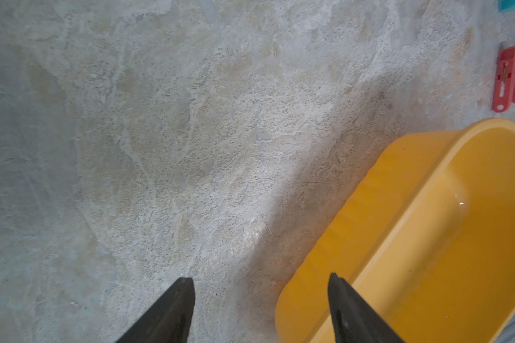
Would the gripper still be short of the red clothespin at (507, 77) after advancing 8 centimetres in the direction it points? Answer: yes
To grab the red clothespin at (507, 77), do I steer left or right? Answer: right
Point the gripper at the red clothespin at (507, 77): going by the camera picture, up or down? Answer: up
